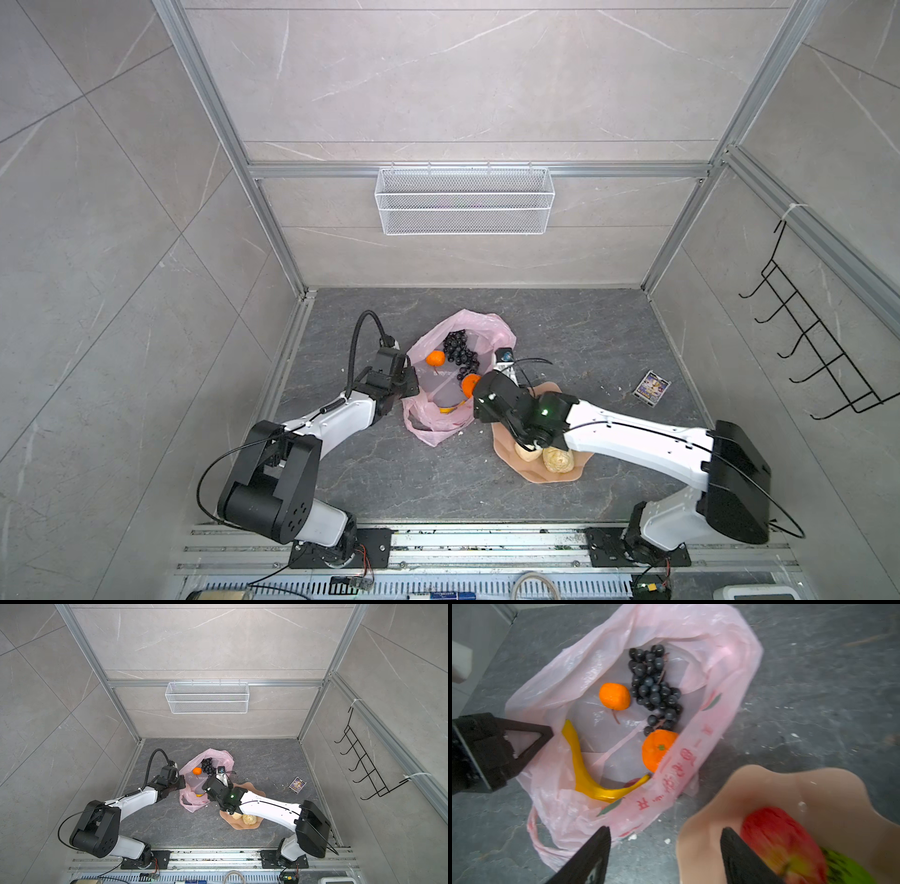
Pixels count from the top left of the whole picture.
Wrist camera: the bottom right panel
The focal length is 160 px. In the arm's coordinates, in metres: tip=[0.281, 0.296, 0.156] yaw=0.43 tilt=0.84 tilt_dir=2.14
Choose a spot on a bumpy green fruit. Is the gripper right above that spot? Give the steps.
Bumpy green fruit: at (849, 870)
Where the gripper would land: (680, 819)
Gap right in the picture ≈ 0.157 m
Gap up in the picture ≈ -0.038 m
Picture right, in the arm's axes = (cos(yaw), sin(yaw)) = (cos(0.43), sin(0.43)) = (0.909, 0.417)
Picture up, in the arm's axes = (-sin(yaw), cos(yaw)) = (-0.417, 0.909)
Move = gap right × picture right + gap up × picture up = 0.157 × (0.909, 0.417) + (-0.038) × (-0.417, 0.909) = (0.159, 0.031) m
Target = tip + move = (0.281, 0.296) + (0.159, 0.031) = (0.440, 0.327) m
Length of the move = √(0.159² + 0.031²) = 0.162 m
Lined up (within 0.02 m)? 0.162 ≥ 0.02, so no
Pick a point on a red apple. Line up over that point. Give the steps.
Red apple: at (779, 841)
Where the gripper would land: (680, 819)
Gap right in the picture ≈ 0.094 m
Gap up in the picture ≈ -0.013 m
Picture right, in the arm's axes = (cos(yaw), sin(yaw)) = (cos(0.43), sin(0.43)) = (0.909, 0.417)
Picture up, in the arm's axes = (-sin(yaw), cos(yaw)) = (-0.417, 0.909)
Move = gap right × picture right + gap up × picture up = 0.094 × (0.909, 0.417) + (-0.013) × (-0.417, 0.909) = (0.091, 0.027) m
Target = tip + move = (0.281, 0.296) + (0.091, 0.027) = (0.372, 0.323) m
Length of the move = √(0.091² + 0.027²) = 0.095 m
Lined up to begin with (within 0.02 m)? 0.095 ≥ 0.02, so no
